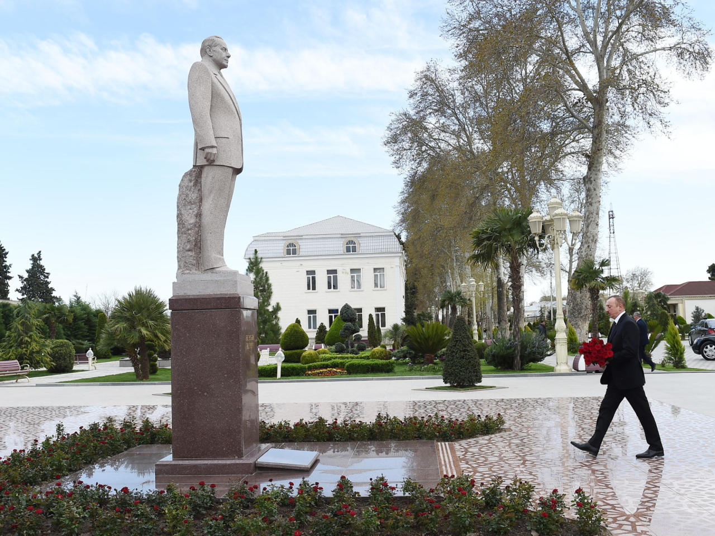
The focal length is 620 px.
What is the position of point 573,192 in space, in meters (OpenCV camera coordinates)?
(13.94, -4.87, 40.09)

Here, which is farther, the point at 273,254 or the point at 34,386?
the point at 273,254

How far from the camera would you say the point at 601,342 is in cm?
710

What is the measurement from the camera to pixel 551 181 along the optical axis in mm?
26906

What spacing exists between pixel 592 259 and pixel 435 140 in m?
13.1

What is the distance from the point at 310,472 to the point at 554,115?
22.0 m

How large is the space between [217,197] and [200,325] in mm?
1360

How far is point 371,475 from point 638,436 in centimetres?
409

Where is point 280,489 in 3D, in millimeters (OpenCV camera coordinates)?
(-633, 1815, 5082)

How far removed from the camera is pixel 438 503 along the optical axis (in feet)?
15.7

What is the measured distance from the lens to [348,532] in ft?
14.2

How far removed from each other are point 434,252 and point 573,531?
3627 centimetres

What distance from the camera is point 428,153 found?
116 ft

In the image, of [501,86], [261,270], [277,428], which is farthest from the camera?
[261,270]

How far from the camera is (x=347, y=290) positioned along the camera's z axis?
167ft

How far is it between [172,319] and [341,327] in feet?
109

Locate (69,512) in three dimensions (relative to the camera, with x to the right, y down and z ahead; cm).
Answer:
(-212, 179, 457)

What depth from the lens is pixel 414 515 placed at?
15.4 feet

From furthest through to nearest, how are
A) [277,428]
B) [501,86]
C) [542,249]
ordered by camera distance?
1. [501,86]
2. [542,249]
3. [277,428]

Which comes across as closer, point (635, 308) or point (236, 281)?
point (236, 281)

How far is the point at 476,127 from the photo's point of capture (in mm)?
32094

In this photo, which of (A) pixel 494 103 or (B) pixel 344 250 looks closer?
(A) pixel 494 103

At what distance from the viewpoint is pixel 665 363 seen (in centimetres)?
2053
